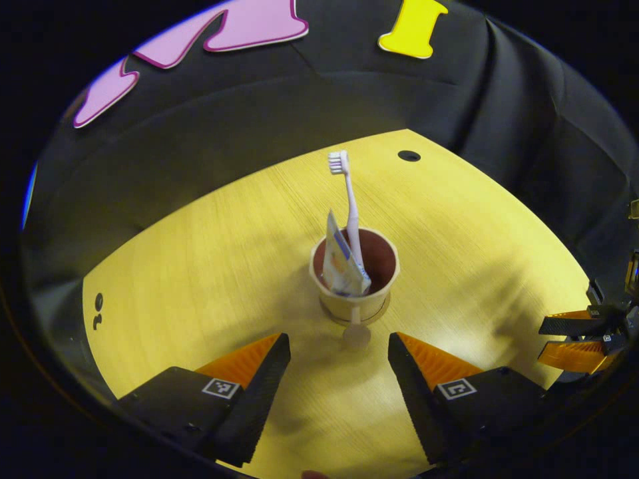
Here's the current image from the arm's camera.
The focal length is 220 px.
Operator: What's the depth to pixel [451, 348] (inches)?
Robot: ~7.3 inches
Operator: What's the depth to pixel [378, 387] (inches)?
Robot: ~6.8 inches
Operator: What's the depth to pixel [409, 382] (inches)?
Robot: ~3.2 inches
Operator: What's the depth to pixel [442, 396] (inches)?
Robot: ~2.0 inches
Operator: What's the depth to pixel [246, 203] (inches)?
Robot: ~14.2 inches
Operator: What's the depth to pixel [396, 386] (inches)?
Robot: ~6.7 inches
